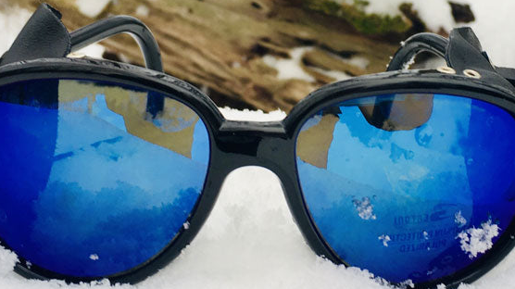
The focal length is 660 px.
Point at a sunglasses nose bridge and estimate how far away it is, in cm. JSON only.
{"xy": [253, 144], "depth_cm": 15.3}
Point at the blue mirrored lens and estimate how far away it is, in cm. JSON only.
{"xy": [85, 171], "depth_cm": 15.1}
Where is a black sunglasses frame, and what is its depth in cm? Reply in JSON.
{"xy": [253, 135], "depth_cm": 15.2}
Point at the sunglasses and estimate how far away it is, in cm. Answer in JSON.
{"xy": [178, 157], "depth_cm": 15.4}
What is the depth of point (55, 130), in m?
0.149
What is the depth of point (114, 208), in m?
0.155
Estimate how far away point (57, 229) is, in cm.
15.0
